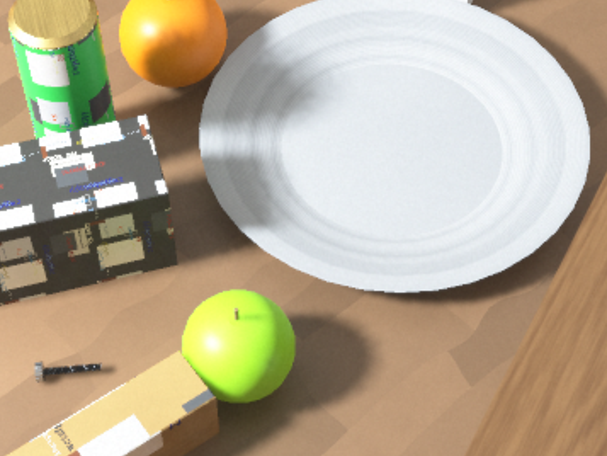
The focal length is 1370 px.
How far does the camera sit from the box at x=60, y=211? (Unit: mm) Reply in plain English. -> In camera coordinates, the box at x=60, y=211 has a depth of 784 millimeters.
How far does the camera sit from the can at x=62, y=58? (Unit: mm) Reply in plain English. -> In camera coordinates, the can at x=62, y=58 has a depth of 793 millimeters.
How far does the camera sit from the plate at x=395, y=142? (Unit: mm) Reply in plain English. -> In camera coordinates, the plate at x=395, y=142 has a depth of 906 millimeters.
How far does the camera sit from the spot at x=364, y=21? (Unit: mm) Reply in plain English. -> In camera coordinates, the spot at x=364, y=21 has a depth of 954 millimeters.
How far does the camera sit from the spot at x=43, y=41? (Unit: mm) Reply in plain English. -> In camera coordinates, the spot at x=43, y=41 has a depth of 784 millimeters.
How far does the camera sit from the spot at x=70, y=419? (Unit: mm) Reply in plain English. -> In camera coordinates, the spot at x=70, y=419 has a depth of 743 millimeters.
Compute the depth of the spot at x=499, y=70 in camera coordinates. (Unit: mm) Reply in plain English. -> The spot at x=499, y=70 sits 932 millimeters from the camera.
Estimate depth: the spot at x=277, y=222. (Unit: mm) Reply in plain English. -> The range from the camera to the spot at x=277, y=222 is 857 millimeters.
